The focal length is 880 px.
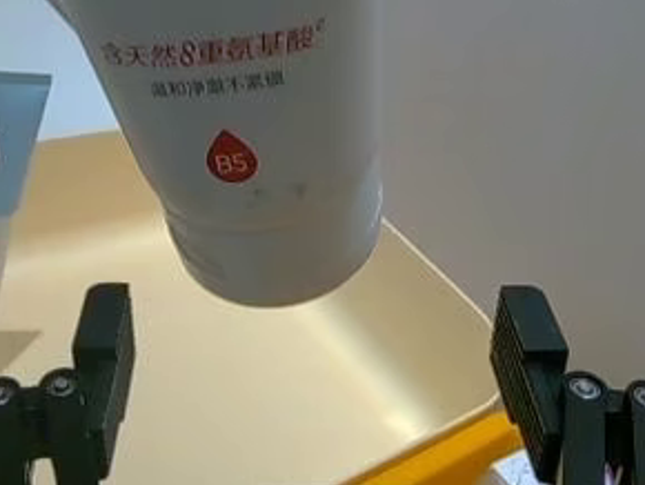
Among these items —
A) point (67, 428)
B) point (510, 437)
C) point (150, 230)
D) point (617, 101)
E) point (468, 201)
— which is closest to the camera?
point (67, 428)

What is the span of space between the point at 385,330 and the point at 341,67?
0.362 meters

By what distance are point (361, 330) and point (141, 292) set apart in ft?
0.425

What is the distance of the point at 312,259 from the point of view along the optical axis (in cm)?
18.4

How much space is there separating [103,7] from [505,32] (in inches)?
11.94

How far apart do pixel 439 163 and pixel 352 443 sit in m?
0.152

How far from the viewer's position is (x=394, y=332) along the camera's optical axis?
0.498 metres

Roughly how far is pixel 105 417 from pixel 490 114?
0.327 m

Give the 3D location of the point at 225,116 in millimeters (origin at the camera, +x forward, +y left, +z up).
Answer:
(153, 17, 22)

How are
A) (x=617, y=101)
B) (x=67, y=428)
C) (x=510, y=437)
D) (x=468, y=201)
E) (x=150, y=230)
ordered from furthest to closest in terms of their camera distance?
(x=150, y=230)
(x=468, y=201)
(x=510, y=437)
(x=617, y=101)
(x=67, y=428)

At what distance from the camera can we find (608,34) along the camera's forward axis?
371 mm

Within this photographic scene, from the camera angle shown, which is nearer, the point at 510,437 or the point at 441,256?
the point at 510,437

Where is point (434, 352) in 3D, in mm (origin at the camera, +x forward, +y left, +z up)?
(478, -59, -57)

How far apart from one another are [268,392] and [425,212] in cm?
12.8

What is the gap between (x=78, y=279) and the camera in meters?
0.504

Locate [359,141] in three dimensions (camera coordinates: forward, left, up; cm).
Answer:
(16.8, -0.7, 2.0)

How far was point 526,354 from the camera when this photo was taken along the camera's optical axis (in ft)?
0.485

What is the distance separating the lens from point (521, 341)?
5.90 inches

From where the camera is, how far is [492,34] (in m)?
0.415

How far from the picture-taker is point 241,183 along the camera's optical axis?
16.4 centimetres

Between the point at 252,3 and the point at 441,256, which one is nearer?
the point at 252,3

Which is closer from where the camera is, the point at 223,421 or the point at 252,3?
the point at 252,3

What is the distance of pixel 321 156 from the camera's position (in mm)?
164
